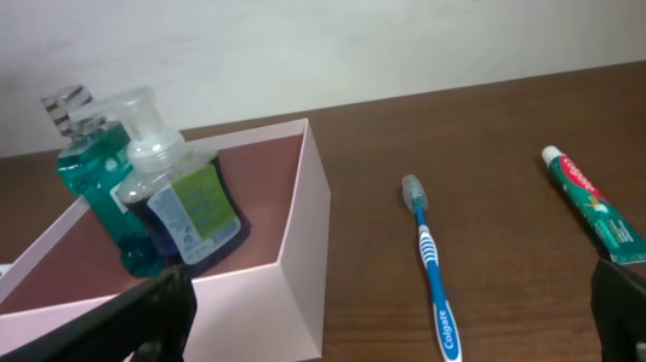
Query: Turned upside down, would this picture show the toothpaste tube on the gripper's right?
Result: no
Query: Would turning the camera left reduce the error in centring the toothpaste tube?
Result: no
